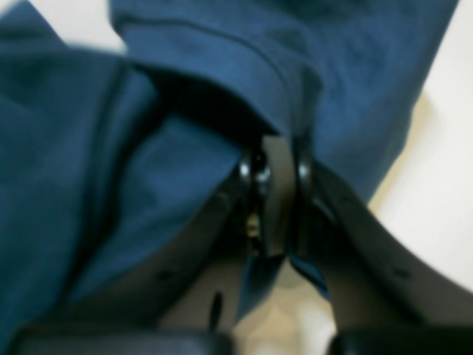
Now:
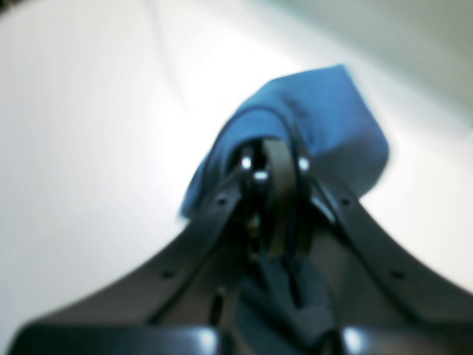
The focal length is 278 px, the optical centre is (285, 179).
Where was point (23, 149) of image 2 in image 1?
out of view
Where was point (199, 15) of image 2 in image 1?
out of view
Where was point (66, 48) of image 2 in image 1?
out of view
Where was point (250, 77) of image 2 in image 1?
out of view
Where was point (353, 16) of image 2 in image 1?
out of view
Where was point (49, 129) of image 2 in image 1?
out of view
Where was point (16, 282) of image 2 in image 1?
out of view
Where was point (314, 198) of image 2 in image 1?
on the gripper
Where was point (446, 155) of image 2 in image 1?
out of view
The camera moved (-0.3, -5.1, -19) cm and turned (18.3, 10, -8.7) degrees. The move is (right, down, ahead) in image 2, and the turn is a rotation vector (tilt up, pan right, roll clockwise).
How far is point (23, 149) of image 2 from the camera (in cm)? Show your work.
Same point in image 1: out of view, so can't triangulate
Depth ≈ 34.0 cm
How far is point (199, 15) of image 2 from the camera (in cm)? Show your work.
Same point in image 1: out of view, so can't triangulate
Depth ≈ 50.8 cm
